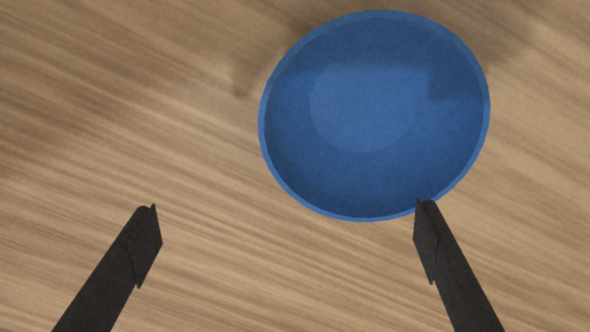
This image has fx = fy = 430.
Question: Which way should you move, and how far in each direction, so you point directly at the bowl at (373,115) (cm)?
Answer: 4.4 centimetres to the right and 0.8 centimetres up should do it.

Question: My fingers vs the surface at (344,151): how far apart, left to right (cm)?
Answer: 2.9 centimetres to the right to line up with the surface at (344,151).

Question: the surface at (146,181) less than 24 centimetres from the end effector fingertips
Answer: Yep

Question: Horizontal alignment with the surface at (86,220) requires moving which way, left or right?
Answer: It's left for the surface at (86,220).

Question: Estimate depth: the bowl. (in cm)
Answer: The camera is 23.5 centimetres from the bowl.

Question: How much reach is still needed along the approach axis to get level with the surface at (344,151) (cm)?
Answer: Still 9.7 centimetres.

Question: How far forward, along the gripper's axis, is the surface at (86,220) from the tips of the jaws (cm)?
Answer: It's 10.5 centimetres.

